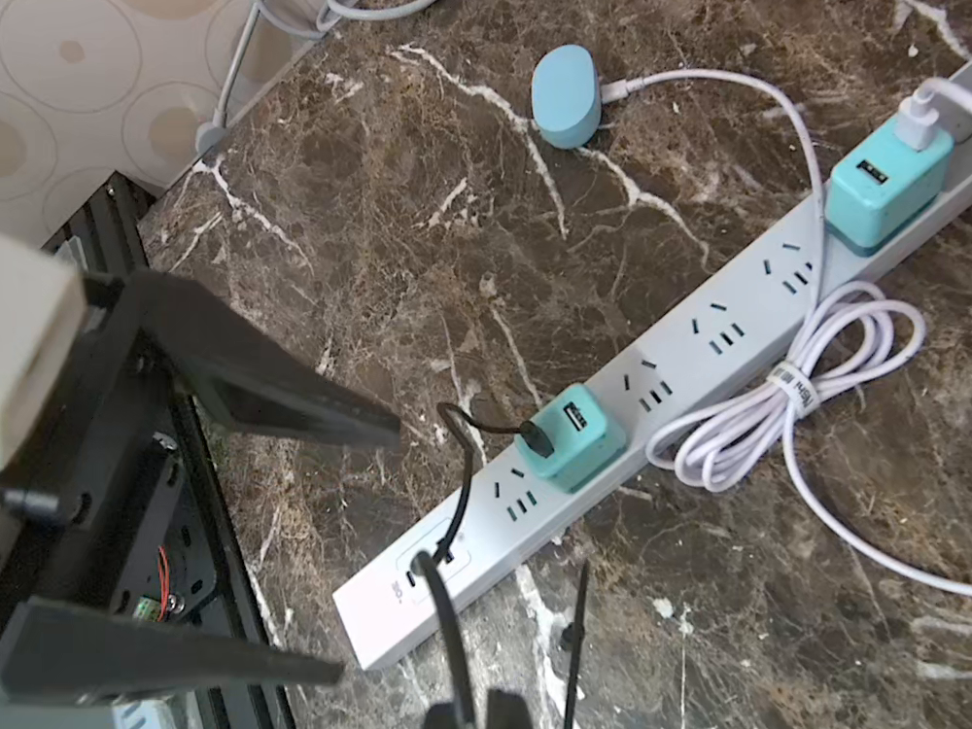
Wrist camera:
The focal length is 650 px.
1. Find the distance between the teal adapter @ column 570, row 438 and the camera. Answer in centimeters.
About 28.1cm.
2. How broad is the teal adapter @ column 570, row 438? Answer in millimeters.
Just about 39mm.
